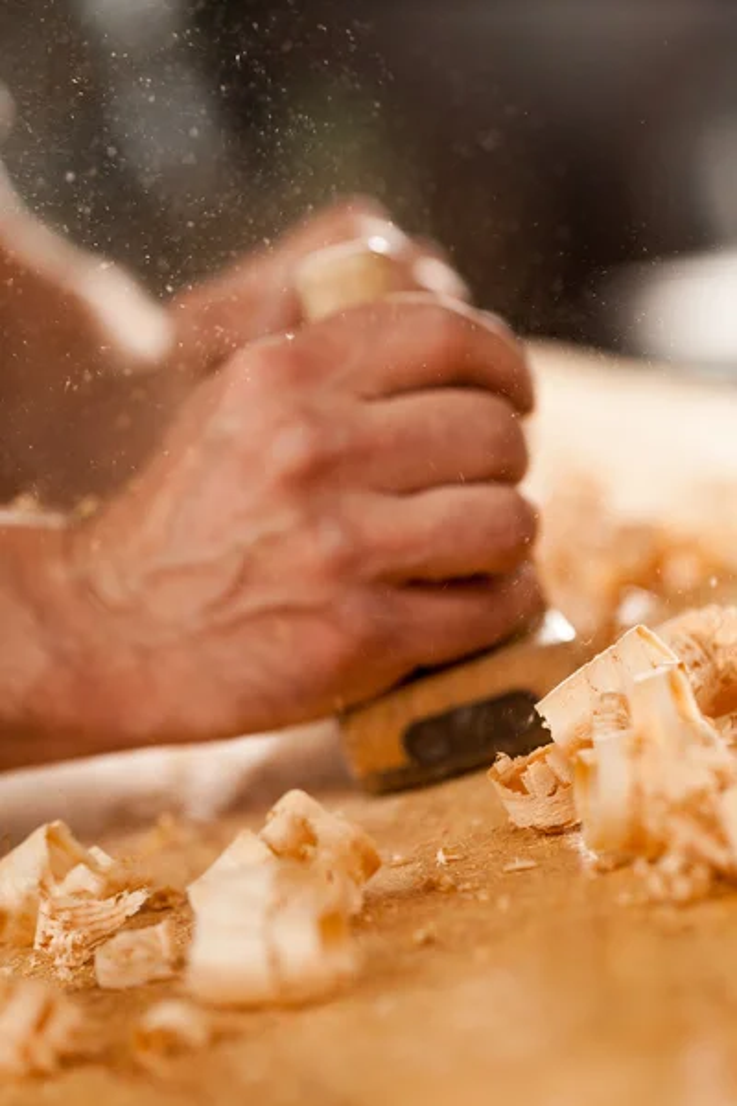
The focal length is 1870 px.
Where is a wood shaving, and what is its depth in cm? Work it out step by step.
Location: (269, 939)
Edge pixels: (188, 961), (345, 918)
Size in pixels = √((345 − 188)² + (961 − 918)²) = 163 px
Real size ≈ 3.9 cm
Depth = focal length × real size / size in pixels = 1870 × 3.9 / 163 = 44.7 cm
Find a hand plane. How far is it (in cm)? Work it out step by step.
Location: (452, 692)
Edge pixels: (347, 244), (468, 769)
Size in pixels = √((468 − 347)² + (769 − 244)²) = 539 px
Real size ≈ 17.2 cm
Depth = focal length × real size / size in pixels = 1870 × 17.2 / 539 = 59.7 cm
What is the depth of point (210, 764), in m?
0.649
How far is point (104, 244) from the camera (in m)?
0.582
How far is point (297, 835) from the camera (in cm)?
53.5
